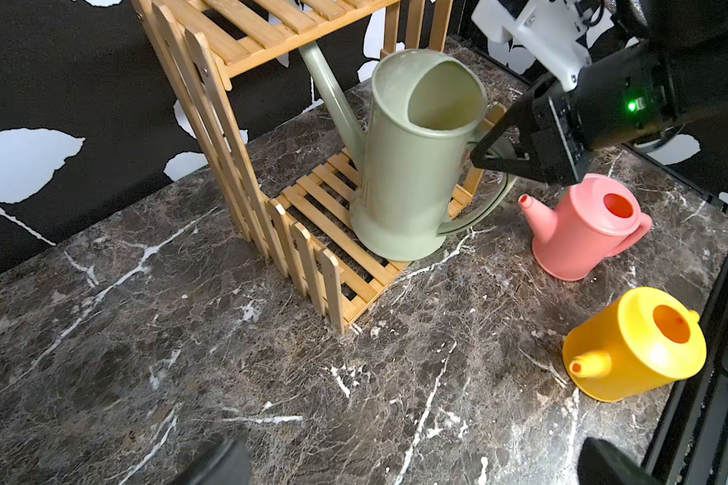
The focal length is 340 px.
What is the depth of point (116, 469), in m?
0.34
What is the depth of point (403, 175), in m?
0.35
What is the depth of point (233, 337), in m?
0.42
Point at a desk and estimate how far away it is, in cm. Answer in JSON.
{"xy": [195, 360], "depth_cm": 40.0}
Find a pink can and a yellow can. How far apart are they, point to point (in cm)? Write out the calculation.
Pink can: pixel (583, 234), depth: about 44.1 cm
Yellow can: pixel (630, 350), depth: about 34.9 cm
Offset in the image plane: about 11.7 cm
Depth offset = 44.1 - 34.9 = 9.2 cm
Straight-line distance = sqrt(offset in the image plane^2 + depth offset^2) = sqrt(11.7^2 + 9.2^2) = 14.9 cm
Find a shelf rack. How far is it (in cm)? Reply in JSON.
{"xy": [227, 138], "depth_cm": 28.4}
